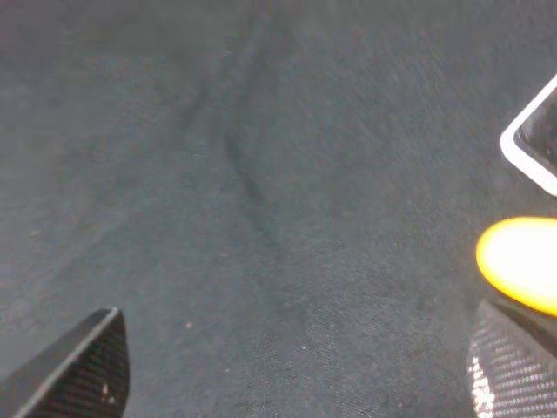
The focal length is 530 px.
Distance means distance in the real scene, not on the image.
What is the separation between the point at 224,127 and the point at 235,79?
42mm

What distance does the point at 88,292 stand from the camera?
386 millimetres

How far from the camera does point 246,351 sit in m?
0.364

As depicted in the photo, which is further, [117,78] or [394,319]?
[117,78]

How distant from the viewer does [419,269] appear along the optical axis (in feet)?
1.212

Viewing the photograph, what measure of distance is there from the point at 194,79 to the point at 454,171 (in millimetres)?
214

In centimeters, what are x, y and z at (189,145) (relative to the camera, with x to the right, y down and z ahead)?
(-6.9, -4.7, 41.2)

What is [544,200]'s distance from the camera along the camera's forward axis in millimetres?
375

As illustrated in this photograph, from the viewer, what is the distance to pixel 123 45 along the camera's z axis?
0.443 meters

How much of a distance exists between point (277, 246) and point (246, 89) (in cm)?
13.0

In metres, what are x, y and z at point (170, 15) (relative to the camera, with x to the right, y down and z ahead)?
(-0.090, -0.160, 0.447)

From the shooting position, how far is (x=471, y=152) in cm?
39.0

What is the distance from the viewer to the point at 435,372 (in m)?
0.349

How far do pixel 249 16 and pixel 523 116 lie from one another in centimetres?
22.7

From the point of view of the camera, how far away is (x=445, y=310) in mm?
360

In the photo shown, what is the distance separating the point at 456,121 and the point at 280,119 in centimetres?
13.2

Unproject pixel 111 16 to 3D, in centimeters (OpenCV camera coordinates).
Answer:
(-14.0, -16.0, 45.2)

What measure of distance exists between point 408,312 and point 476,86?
0.179m

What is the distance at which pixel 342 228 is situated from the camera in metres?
0.382
